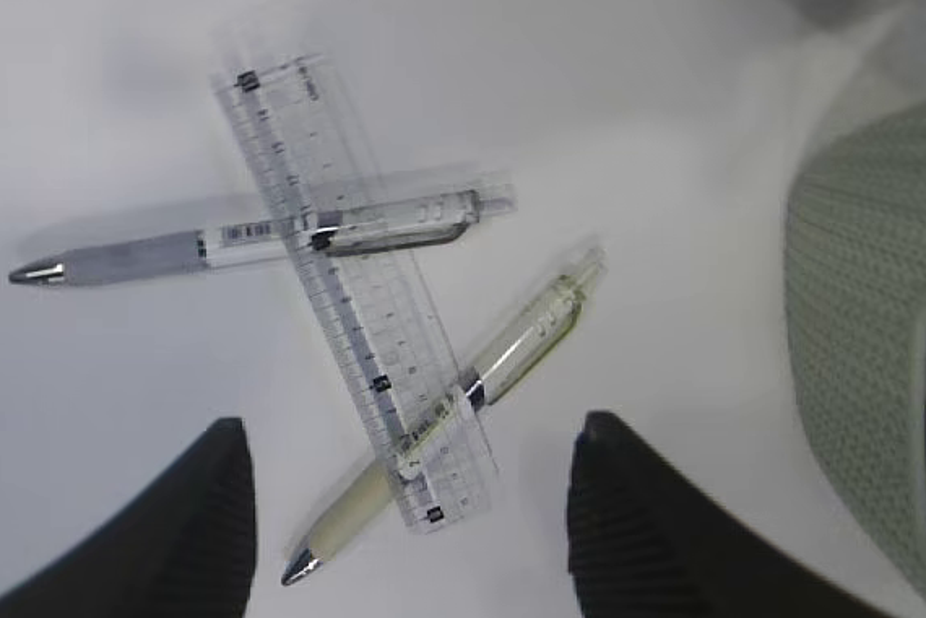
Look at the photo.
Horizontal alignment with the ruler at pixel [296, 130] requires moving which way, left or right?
Left
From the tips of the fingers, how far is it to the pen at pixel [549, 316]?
14.4 centimeters
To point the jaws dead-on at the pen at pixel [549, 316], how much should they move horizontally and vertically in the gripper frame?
Right by 4.8 centimeters, then down by 4.7 centimeters
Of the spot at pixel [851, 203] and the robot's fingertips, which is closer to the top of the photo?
The spot at pixel [851, 203]
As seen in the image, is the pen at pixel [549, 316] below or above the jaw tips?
Above
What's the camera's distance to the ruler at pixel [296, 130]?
24.0 centimeters
